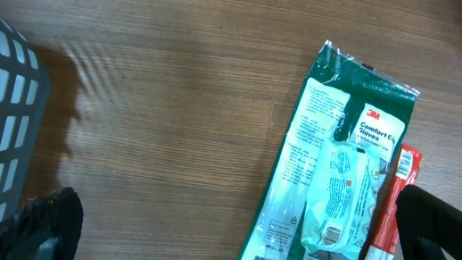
Between the package at (353,101) and the grey slatted basket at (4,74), which sits closer to the tool tip?
grey slatted basket

